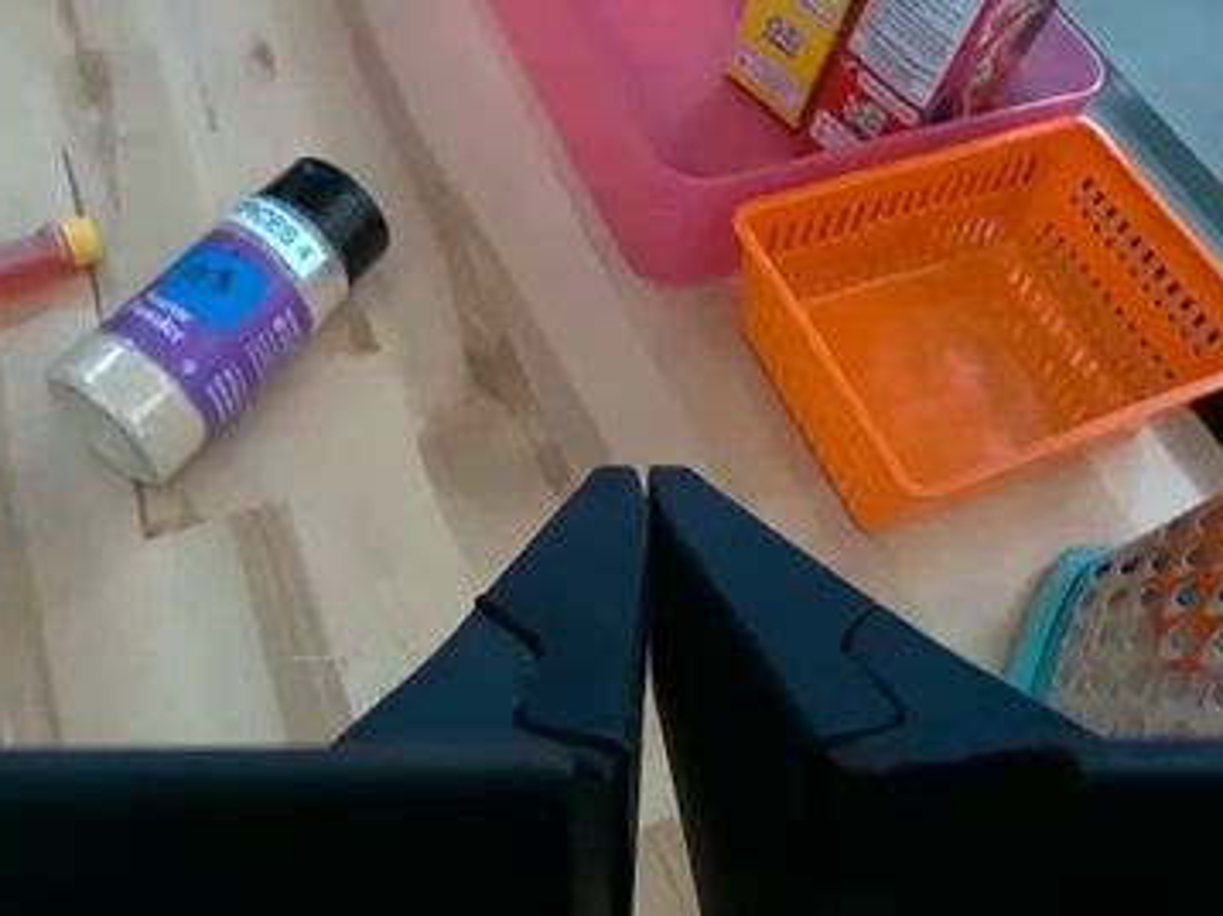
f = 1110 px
Operator: The purple-labelled jar at pixel column 162, row 377 or the orange basket at pixel column 995, row 309, which one's closer?
Robot: the purple-labelled jar
Operator: Need the purple-labelled jar at pixel column 162, row 377's length. Answer in inches.
Robot: 4.5 inches
Operator: Jaw opening for the purple-labelled jar at pixel column 162, row 377 (inches)?
Robot: 1.7 inches
Operator: Using depth, how far is the purple-labelled jar at pixel column 162, row 377 from the orange basket at pixel column 995, row 309 (inches)?
Robot: 11.8 inches
